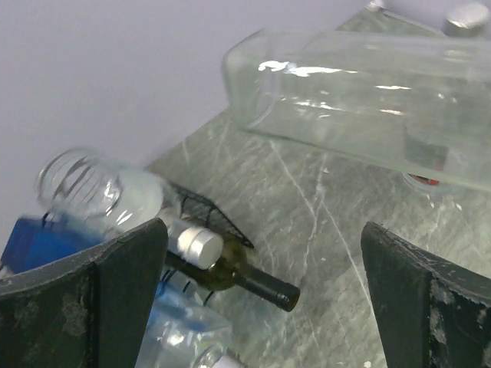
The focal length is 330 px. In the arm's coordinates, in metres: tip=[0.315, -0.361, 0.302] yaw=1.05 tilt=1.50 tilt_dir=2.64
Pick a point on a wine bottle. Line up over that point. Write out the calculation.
Wine bottle: pixel (231, 272)
Going straight down, the gripper lands at: (336, 341)
Offset right in the picture ~ -0.112 m
Offset up in the picture ~ 0.071 m
Picture right, in the arm's axes = (cos(yaw), sin(yaw)) = (cos(1.05), sin(1.05)) = (0.498, 0.867)
Picture up, in the arm's axes = (-sin(yaw), cos(yaw)) = (-0.867, 0.498)
Move = offset right * picture right + offset up * picture up = -0.112 * (0.498, 0.867) + 0.071 * (-0.867, 0.498) = (-0.117, -0.062) m
Goal = tip + move = (0.315, -0.361) + (-0.117, -0.062) = (0.198, -0.423) m
Length of the move = sqrt((-0.117)**2 + (-0.062)**2) = 0.132 m
Lined up before the move (within 0.02 m)? 0.132 >= 0.02, so no
